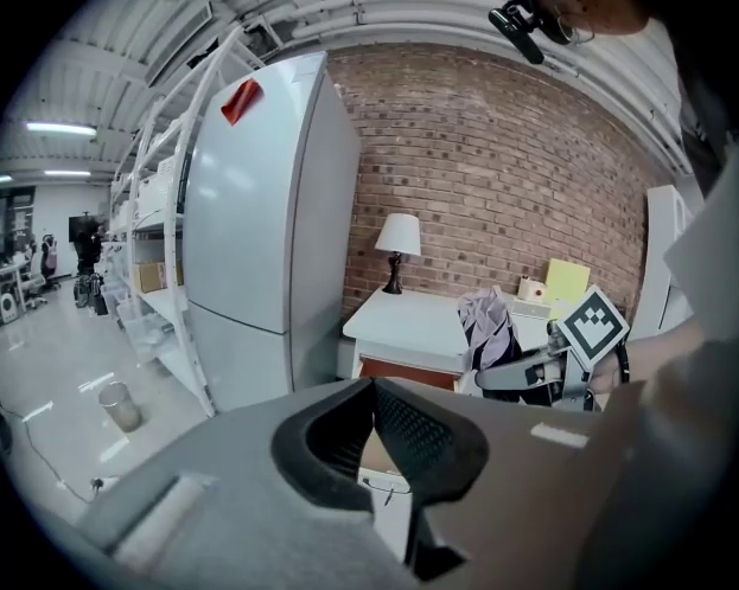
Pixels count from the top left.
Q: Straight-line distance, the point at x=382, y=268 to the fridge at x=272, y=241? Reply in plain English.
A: Around 25.9 inches, point to point.
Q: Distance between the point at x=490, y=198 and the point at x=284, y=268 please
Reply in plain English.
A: Just about 40.5 inches.
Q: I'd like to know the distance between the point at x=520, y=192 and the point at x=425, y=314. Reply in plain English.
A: approx 35.3 inches
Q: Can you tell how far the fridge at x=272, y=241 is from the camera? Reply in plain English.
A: Somewhere near 15.8 inches.
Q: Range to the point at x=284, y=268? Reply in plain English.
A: 16.7 inches, roughly.
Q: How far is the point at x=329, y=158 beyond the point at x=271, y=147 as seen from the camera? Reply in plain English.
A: Around 6.7 inches, I think.
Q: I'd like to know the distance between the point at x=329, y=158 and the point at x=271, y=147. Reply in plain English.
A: Close to 8.8 inches.
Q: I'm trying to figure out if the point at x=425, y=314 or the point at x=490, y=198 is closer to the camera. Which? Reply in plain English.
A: The nearer one is the point at x=425, y=314.
